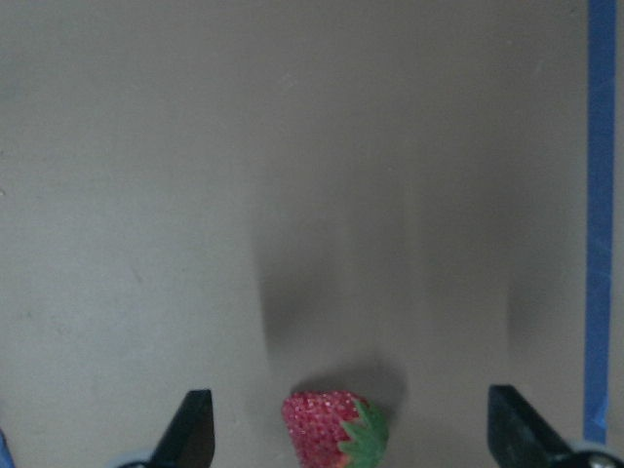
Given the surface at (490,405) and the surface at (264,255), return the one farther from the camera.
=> surface at (264,255)
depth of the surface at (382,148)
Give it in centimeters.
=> 16.1
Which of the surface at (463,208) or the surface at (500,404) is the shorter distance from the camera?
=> surface at (500,404)
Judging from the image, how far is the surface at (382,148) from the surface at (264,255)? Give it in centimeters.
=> 5.8
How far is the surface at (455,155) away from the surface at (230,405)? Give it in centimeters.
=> 12.8
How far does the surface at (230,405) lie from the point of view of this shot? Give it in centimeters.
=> 17.7
